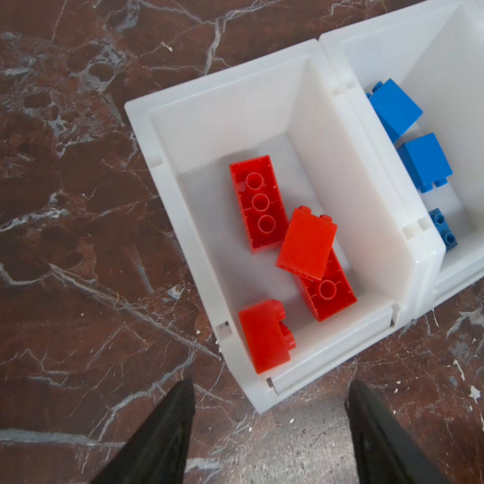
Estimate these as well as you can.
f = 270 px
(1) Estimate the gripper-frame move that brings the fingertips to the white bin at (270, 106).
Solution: The gripper should go 0.2 centimeters right, 8.0 centimeters up and 15.1 centimeters forward.
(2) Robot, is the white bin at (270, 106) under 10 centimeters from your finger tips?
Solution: No.
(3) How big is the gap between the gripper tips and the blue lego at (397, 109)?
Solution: Something like 21.9 centimeters.
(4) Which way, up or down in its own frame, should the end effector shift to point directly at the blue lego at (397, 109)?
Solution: Go up.
